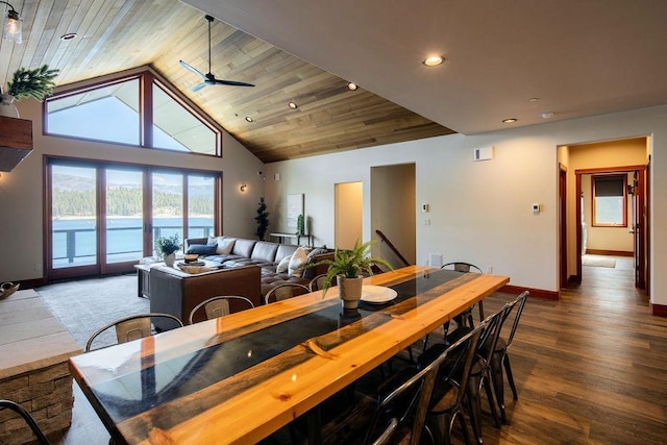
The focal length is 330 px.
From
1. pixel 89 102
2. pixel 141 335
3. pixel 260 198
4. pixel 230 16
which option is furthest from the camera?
pixel 260 198

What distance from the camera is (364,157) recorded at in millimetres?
7070

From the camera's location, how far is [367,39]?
2396 mm

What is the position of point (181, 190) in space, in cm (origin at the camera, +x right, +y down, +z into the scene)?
(-374, -80, 803)

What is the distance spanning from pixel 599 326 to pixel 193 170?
8.23 metres

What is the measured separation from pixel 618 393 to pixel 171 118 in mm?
8932

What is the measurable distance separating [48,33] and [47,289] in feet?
13.9

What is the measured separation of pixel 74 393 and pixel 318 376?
244 cm

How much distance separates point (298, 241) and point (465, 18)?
696cm

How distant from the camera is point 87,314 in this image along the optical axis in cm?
432

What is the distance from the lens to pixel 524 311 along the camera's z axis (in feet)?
13.8

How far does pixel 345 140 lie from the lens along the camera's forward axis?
6.98 metres

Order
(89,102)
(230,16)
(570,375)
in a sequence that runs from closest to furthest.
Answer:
(230,16) → (570,375) → (89,102)

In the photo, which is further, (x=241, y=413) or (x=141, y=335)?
(x=141, y=335)

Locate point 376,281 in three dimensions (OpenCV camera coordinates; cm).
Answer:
(34, 47, 255)

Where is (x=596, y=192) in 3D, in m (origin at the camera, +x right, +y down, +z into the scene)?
(7.76, -0.89, 9.60)

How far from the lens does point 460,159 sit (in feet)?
18.4

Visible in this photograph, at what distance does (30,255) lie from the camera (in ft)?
19.5

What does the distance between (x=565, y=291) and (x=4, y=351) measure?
21.6 ft

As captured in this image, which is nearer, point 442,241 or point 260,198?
point 442,241

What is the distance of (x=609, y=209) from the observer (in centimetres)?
947

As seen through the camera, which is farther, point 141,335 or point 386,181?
point 386,181

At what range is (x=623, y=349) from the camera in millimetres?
3045
